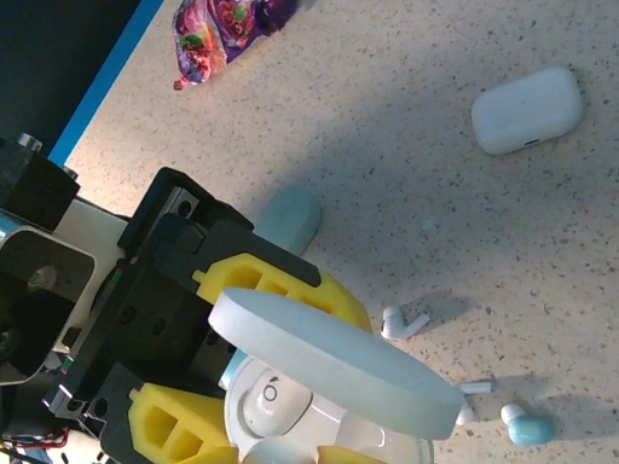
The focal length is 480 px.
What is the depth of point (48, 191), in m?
0.122
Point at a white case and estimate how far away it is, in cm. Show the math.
Location: (526, 109)
Edges: (517, 80), (537, 143)
Apparent size = sqrt((537 - 517)^2 + (143 - 80)^2) = 66 px
True size ≈ 4.3 cm
Depth = focal length * true size / apparent size = 480 * 4.3 / 66 = 31.3 cm
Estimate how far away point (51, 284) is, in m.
0.123
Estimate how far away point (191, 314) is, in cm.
18.1
